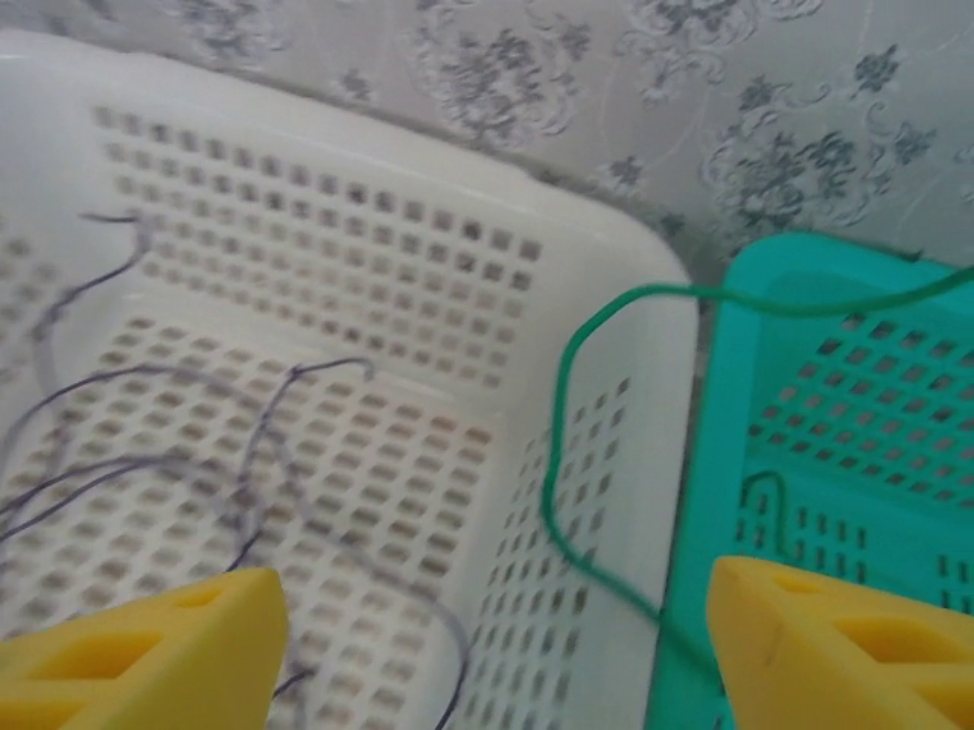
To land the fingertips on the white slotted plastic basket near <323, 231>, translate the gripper two inches left, one inch up and six inches forward.
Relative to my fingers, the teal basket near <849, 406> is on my right.
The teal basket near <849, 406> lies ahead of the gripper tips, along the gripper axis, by five inches.
